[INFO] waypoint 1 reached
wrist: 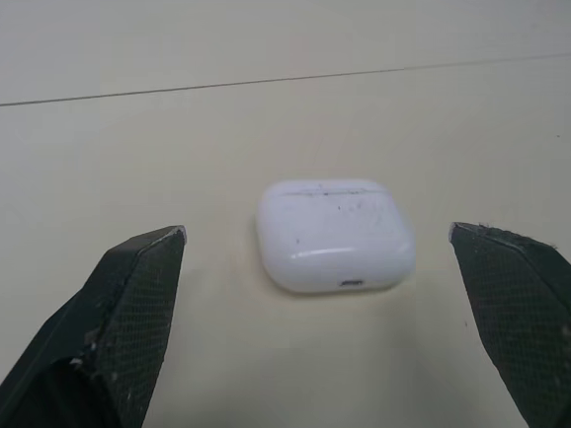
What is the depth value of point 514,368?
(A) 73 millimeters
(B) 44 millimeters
A

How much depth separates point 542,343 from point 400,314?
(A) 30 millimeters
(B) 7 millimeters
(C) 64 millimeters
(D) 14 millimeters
C

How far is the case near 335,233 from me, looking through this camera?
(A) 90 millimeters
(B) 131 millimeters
B

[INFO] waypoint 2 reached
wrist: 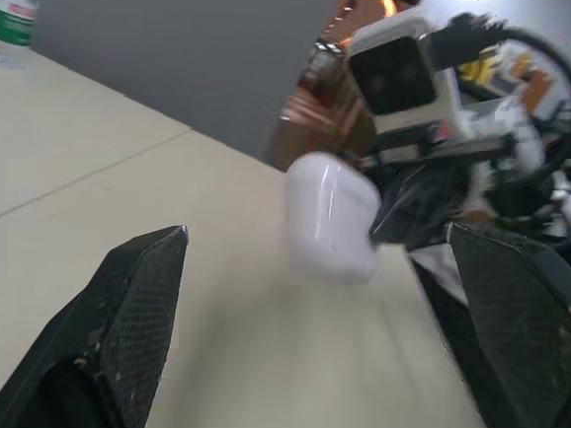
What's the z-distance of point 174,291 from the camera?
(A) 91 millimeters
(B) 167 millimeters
A

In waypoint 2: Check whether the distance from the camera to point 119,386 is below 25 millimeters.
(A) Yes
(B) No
B

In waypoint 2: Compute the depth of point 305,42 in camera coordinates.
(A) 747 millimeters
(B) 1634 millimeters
A

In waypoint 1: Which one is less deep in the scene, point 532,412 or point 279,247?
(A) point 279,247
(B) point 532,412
B

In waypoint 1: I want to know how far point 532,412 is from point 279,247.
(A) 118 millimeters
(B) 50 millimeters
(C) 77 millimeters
C

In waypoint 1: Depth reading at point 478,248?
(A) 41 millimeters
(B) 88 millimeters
B

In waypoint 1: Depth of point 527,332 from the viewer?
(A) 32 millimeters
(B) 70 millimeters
B

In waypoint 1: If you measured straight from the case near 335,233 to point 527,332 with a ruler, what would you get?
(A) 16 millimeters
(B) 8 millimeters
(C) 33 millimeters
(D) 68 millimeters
D

